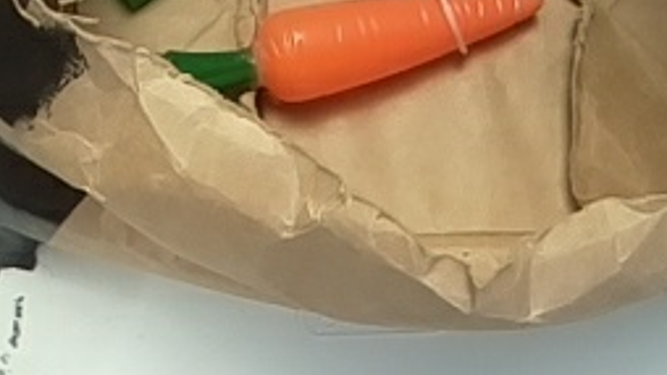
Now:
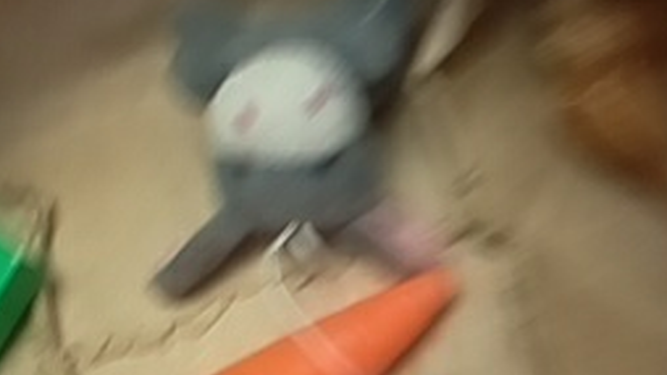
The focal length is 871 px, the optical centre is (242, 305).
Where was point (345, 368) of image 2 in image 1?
[451, 25]
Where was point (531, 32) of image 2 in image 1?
out of view
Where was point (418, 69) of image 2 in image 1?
out of view
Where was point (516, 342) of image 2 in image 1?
[563, 63]
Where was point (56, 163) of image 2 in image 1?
out of view
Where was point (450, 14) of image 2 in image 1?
out of view
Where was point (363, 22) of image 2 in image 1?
out of view
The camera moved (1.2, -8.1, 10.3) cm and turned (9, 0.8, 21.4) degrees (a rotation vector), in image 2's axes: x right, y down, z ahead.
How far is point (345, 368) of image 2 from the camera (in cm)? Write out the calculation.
In image 1: (451, 25)
Lens distortion: small
Corrected for the turn = (451, 25) rotated by (-9, -0.8, -21.4) degrees = (343, 116)
Disparity in y = 116 - 368 = -252 px
Pixels from centre = 116 - 305 = -189 px
Depth = (focal length · move down - pixels from centre · move ahead) / disparity = (871 · (-8.1) - (-189) · 10.3) / (-252) = (-7055.1 - (-1946.7)) / (-252) = -5108.4 / (-252) = 20.3 cm
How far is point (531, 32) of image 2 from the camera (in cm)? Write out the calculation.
In image 1: out of view, so can't triangulate
Depth ≈ 22.4 cm
